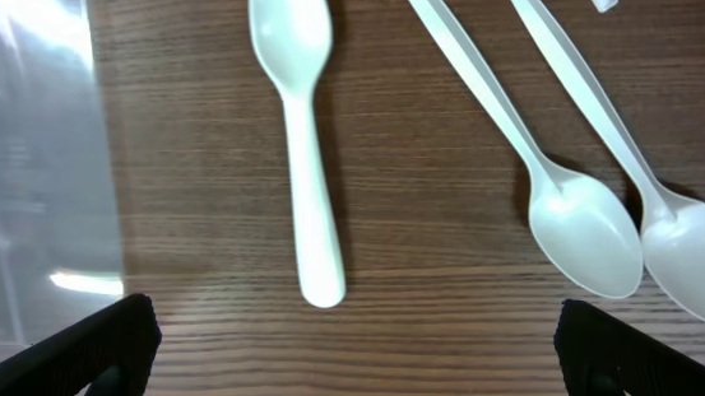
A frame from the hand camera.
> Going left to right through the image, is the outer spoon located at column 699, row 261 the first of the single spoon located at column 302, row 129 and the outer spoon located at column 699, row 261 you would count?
no
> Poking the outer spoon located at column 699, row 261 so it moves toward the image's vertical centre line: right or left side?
right
